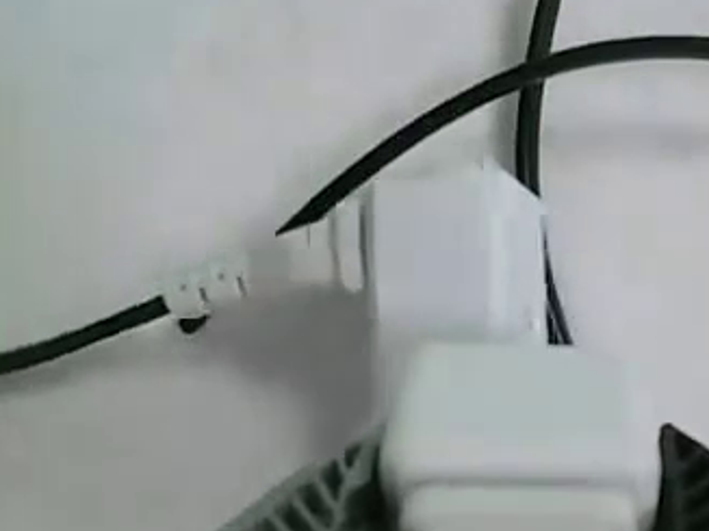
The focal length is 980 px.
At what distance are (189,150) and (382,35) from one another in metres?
0.047

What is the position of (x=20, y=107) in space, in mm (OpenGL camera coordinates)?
(-71, 34, -221)

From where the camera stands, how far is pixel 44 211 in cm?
21.6

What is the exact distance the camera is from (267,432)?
19.8 centimetres

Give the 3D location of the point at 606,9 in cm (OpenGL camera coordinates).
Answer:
(5.0, 5.1, -19.4)

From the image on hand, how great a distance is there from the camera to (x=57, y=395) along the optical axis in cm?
20.8

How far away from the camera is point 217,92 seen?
0.695 ft

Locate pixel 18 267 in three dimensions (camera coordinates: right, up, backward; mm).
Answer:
(-70, -1, -216)

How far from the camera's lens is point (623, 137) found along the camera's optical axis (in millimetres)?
187

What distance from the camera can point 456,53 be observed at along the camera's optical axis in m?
0.201

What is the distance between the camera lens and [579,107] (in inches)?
7.45

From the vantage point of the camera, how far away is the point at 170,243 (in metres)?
0.209

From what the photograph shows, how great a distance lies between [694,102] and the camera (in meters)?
0.185
